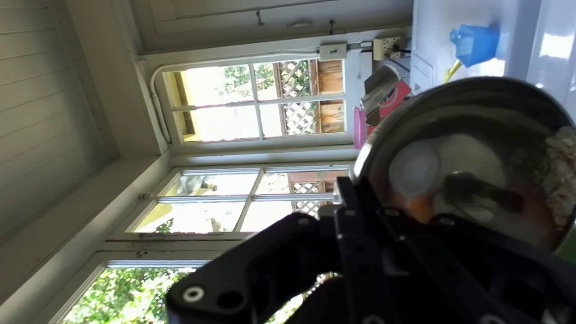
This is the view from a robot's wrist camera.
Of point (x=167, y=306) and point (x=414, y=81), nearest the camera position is point (x=167, y=306).
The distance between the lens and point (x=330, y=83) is 2.72 m.
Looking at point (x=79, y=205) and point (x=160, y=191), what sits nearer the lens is point (x=79, y=205).
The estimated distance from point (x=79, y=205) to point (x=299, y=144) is 0.95 m.
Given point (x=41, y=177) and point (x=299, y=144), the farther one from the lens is point (x=299, y=144).
